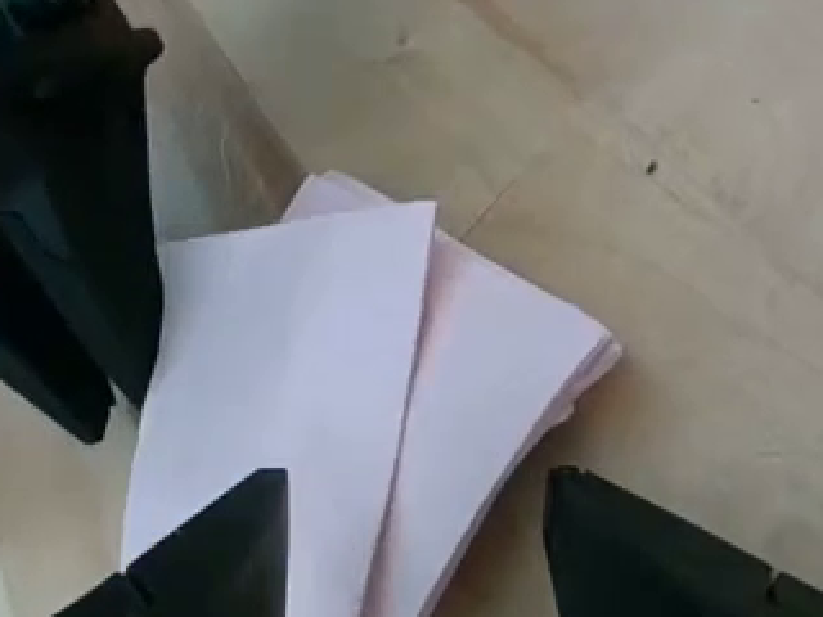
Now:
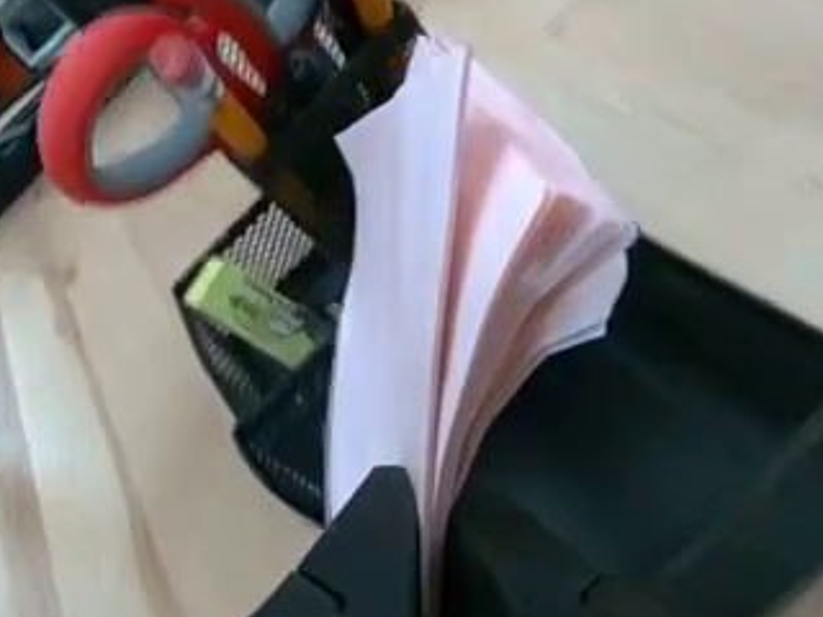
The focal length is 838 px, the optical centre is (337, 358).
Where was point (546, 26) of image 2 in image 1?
out of view
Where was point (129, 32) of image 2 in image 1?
moved
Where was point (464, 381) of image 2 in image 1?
moved
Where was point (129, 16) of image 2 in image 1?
moved
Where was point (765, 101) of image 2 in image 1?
out of view
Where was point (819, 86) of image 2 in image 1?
out of view
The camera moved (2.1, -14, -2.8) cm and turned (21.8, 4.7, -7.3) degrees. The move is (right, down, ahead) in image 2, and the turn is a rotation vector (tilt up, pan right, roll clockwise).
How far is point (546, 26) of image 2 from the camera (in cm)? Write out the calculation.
Match in image 1: out of view, so can't triangulate
Estimated depth ≈ 32.3 cm
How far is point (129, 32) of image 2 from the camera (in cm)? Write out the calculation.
Match in image 1: it moved, so can't triangulate
Estimated depth ≈ 13.7 cm
